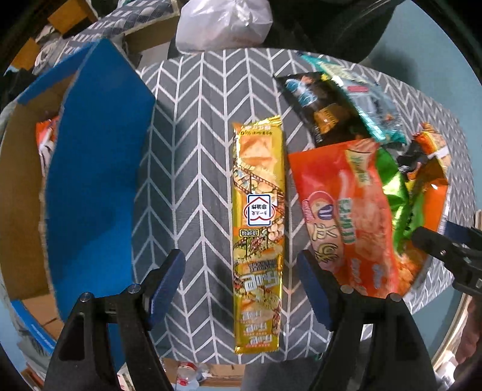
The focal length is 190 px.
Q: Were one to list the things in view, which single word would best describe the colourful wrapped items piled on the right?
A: Packets
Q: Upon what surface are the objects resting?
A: They rest on a grey and white zigzag-patterned cloth.
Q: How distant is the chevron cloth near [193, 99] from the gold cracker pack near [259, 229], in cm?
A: 14.6
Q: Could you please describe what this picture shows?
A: A long gold and brown packet lies between the dark fingers of a gripper, with a blue open box to the left and a pile of colourful packets to the right.
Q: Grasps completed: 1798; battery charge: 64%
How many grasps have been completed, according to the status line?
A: 1798 grasps
